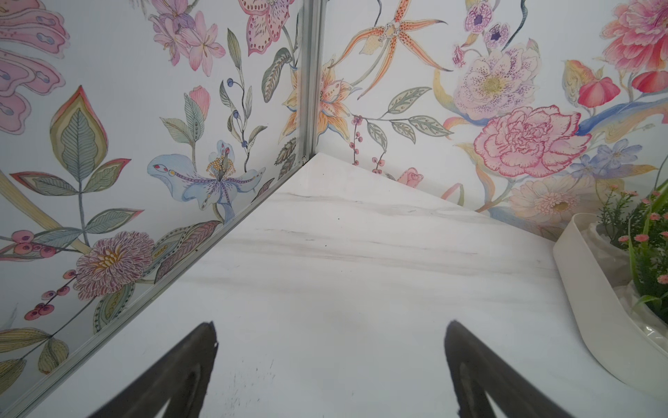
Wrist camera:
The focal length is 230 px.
the white flower pot at column 590, row 289 depth along approach from the gripper tips ... 0.183 m.
fingertip-to-white flower pot at column 590, row 289 lateral offset ... Right: 0.369 m.
